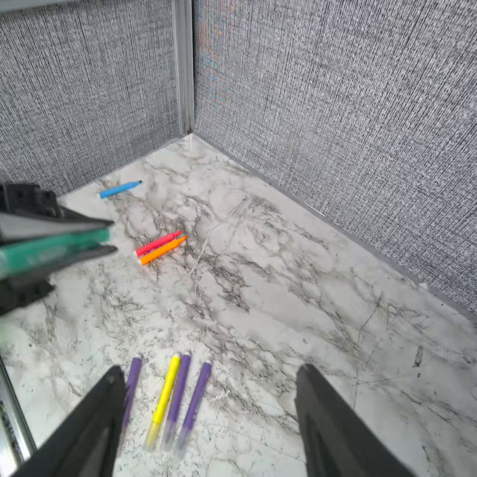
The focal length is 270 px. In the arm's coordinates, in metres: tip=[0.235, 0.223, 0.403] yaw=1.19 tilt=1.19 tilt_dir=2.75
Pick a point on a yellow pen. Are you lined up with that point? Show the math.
Yellow pen: pixel (158, 416)
Going straight down, the gripper lands at: (206, 462)
Offset right in the image ≈ -0.077 m
Offset up in the image ≈ 0.051 m
Image right, in the arm's axes = (cos(yaw), sin(yaw)) = (cos(1.19), sin(1.19)) = (0.372, 0.928)
Image up, in the arm's axes = (-sin(yaw), cos(yaw)) = (-0.928, 0.372)
Move = offset right × image right + offset up × image up = -0.077 × (0.372, 0.928) + 0.051 × (-0.928, 0.372) = (-0.076, -0.052) m
Goal = tip + move = (0.235, 0.223) + (-0.076, -0.052) = (0.159, 0.171) m
Length of the move = √((-0.076)² + (-0.052)²) = 0.092 m
Lined up (within 0.02 m)? 0.092 ≥ 0.02, so no
